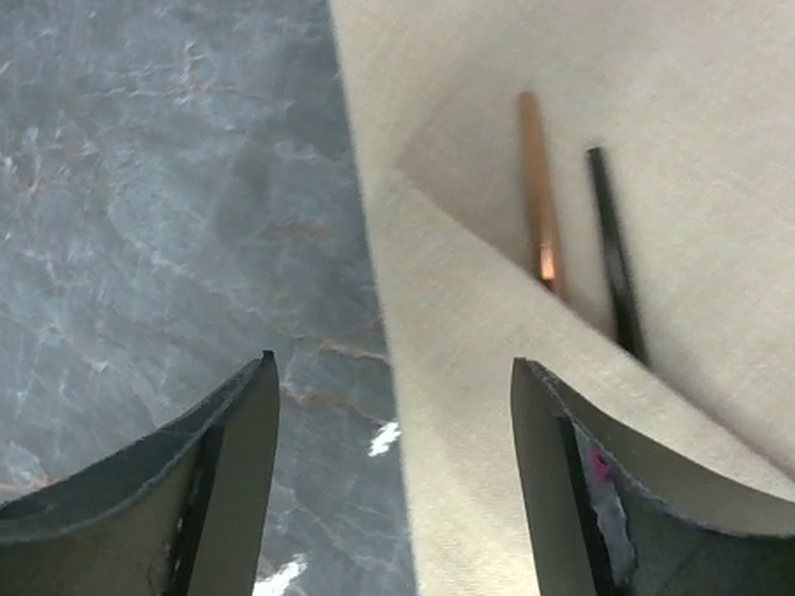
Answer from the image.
How far to the side of the end effector does the utensils at pixel (541,200) lie?
1: right by 4.2 centimetres
2: left by 4.2 centimetres
1

how far forward must the claw go to be level with the utensils at pixel (541,200)
1: 3.0 centimetres
2: 4.4 centimetres
3: 2.0 centimetres
4: 6.6 centimetres
4

